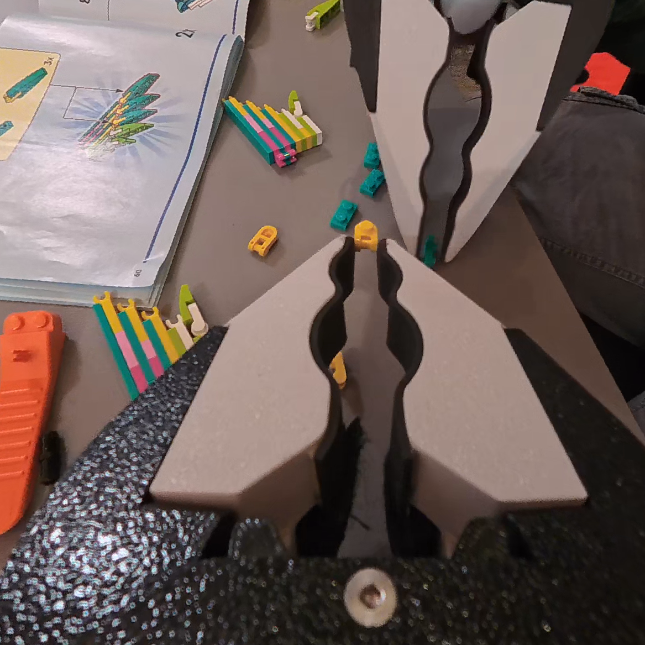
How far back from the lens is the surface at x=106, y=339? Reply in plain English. About 0.181 metres.
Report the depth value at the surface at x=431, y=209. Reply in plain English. The camera is 0.215 metres from the surface at x=431, y=209.
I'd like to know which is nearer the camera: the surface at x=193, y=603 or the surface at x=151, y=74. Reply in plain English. The surface at x=193, y=603.
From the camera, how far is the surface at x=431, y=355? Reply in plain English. Close to 0.088 metres.
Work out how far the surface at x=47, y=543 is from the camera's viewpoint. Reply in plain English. I'd say 0.065 metres.
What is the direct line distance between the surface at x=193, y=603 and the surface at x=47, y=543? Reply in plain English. Somewhere around 0.024 metres.
